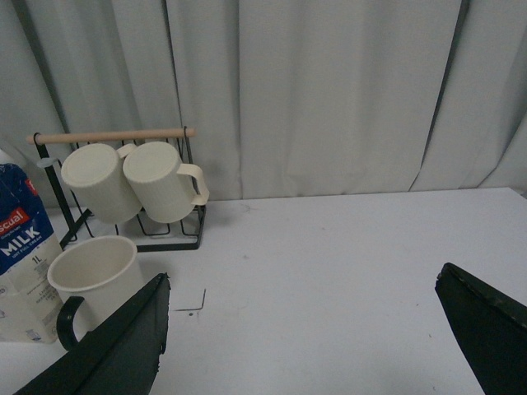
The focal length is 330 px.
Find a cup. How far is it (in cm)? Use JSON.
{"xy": [160, 180], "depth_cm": 42.1}
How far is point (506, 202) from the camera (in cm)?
63.0
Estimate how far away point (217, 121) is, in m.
0.544
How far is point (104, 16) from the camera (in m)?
0.449
